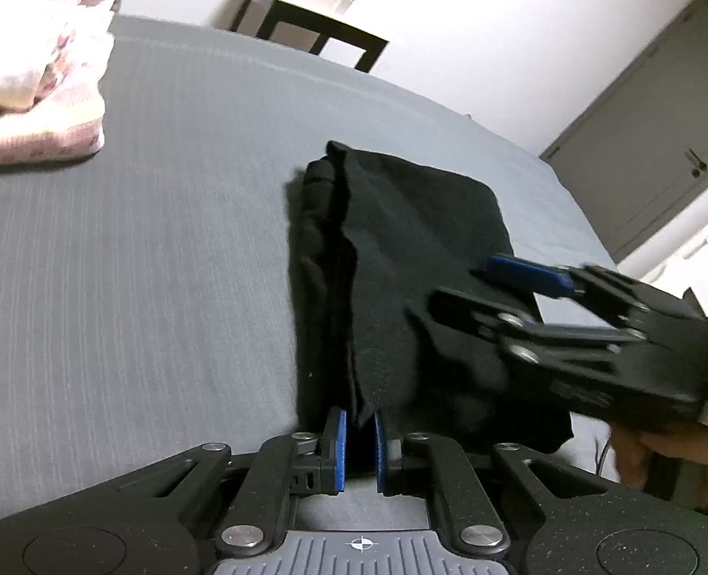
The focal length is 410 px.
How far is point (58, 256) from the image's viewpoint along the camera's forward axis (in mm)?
146

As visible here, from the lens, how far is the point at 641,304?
6.88 inches

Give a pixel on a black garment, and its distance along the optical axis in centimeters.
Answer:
(406,269), 21.1 centimeters

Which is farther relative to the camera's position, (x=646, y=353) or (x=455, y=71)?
(x=455, y=71)

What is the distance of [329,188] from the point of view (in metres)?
0.238

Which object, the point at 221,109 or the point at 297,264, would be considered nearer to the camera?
the point at 297,264

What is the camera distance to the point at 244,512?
0.064 m

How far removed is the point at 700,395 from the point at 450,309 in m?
0.122

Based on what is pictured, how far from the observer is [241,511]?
64 mm

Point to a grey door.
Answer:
(689,106)

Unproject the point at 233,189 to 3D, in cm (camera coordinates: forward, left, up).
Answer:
(22.6, 6.9, 5.7)

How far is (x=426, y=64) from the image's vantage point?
5.371 feet

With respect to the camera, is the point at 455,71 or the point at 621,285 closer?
the point at 621,285

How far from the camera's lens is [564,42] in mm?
1626

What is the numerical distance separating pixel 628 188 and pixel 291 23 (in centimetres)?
198.8

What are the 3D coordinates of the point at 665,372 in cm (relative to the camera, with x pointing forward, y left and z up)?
(12.6, -12.3, -3.0)

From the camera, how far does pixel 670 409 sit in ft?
0.390

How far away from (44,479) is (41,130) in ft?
0.539

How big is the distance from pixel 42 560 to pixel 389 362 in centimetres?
14.7
